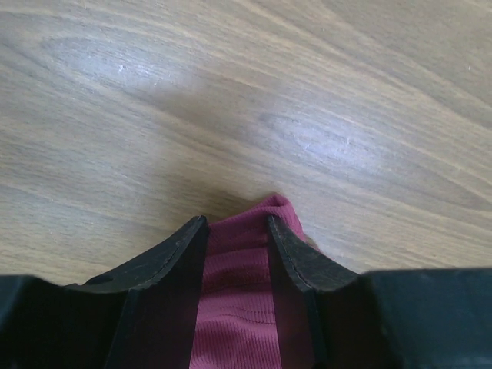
| measured fingertip distance to the ribbed cloth at (x=236, y=330) | 61 millimetres |
